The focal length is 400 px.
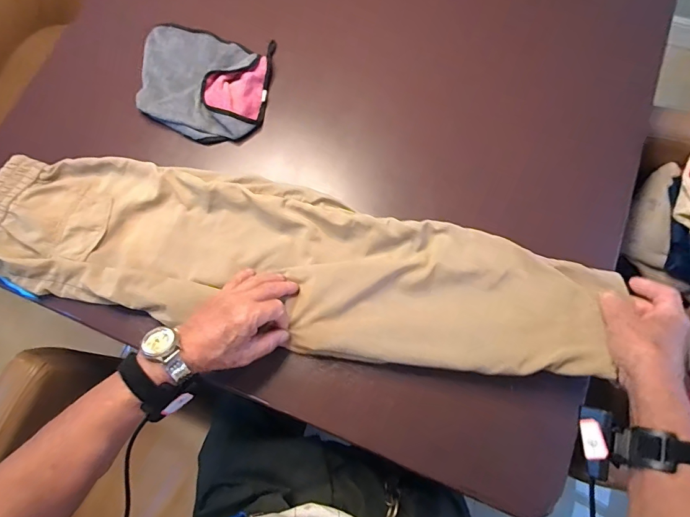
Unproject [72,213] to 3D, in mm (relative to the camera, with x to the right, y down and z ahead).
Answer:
(-398, -65, 567)

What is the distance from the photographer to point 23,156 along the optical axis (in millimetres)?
586

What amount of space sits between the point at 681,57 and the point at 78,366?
7.475 ft

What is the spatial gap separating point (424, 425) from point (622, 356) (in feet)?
0.78

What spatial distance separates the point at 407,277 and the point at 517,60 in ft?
1.31

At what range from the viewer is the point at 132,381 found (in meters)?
0.40

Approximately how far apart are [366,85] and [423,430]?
1.725ft

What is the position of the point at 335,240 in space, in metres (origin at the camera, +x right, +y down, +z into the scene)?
(-0.015, -0.025, 0.570)

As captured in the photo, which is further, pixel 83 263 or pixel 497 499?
pixel 83 263

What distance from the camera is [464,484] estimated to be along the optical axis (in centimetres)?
50.6

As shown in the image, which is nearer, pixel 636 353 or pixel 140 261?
pixel 636 353

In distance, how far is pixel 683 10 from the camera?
5.147ft

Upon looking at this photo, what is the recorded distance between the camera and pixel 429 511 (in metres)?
0.52

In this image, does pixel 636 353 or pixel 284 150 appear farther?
pixel 284 150

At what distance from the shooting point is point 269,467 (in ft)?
1.87

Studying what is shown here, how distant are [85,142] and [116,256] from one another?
39.4 centimetres

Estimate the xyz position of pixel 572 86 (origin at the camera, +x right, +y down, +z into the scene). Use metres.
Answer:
(0.345, -0.260, 0.629)

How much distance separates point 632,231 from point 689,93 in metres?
1.37

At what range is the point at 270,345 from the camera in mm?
485

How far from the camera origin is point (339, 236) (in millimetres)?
565

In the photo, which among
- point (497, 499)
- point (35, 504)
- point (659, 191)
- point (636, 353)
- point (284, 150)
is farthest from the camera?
point (659, 191)

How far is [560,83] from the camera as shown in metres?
0.63

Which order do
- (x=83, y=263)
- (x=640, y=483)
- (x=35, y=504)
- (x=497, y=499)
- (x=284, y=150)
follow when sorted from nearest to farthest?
(x=35, y=504) → (x=640, y=483) → (x=497, y=499) → (x=83, y=263) → (x=284, y=150)
